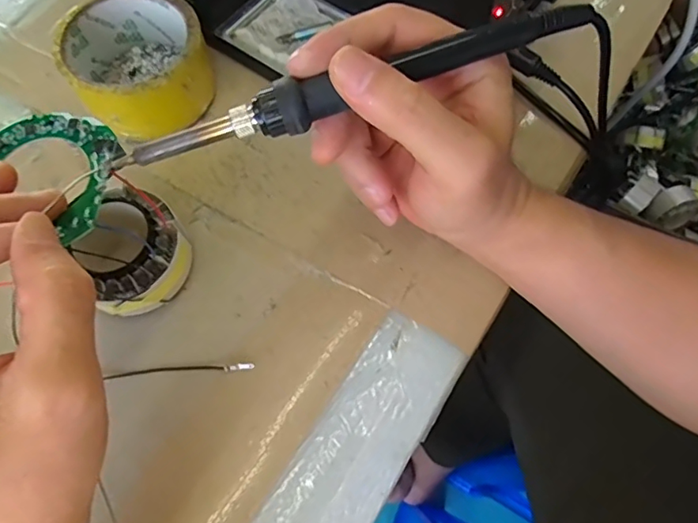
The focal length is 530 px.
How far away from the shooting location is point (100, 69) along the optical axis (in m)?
0.361

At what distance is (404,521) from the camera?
2.973ft

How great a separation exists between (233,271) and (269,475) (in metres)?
0.113

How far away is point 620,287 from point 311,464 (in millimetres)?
180

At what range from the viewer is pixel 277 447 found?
0.273m

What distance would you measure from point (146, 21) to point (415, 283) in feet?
0.825

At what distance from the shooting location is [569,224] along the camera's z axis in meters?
0.260

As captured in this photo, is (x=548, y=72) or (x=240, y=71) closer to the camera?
(x=548, y=72)

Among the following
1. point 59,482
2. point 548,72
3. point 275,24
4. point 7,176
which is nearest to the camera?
point 59,482

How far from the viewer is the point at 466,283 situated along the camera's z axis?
0.997ft

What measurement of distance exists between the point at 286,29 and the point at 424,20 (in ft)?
0.572

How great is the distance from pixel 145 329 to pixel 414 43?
0.205 meters

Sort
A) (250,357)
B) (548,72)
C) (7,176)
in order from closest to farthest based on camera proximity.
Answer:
(7,176) < (250,357) < (548,72)

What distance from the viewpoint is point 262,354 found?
289 millimetres

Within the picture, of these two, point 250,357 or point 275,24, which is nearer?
point 250,357

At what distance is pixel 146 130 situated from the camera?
336 mm

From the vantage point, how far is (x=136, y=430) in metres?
0.276

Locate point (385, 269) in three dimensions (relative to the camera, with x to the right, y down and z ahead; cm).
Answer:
(2.1, 0.5, 30.8)

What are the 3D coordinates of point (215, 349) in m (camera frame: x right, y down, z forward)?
(-0.072, 0.048, 0.290)

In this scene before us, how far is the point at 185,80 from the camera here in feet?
1.051

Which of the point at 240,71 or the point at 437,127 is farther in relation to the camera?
the point at 240,71

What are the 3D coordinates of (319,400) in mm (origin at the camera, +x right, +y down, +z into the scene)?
(-15, 73, 281)
